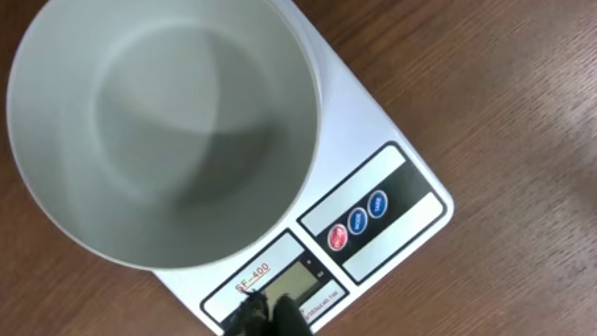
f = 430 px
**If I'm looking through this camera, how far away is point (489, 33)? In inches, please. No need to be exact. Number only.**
10

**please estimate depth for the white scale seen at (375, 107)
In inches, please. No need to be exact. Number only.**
9

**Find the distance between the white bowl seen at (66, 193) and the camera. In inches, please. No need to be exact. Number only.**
7

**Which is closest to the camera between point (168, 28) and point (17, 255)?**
point (168, 28)

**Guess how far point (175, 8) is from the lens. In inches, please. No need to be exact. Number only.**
7

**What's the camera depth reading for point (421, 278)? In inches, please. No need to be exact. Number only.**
11

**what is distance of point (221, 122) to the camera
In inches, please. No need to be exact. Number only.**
8

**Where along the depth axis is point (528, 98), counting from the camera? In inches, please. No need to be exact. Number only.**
10

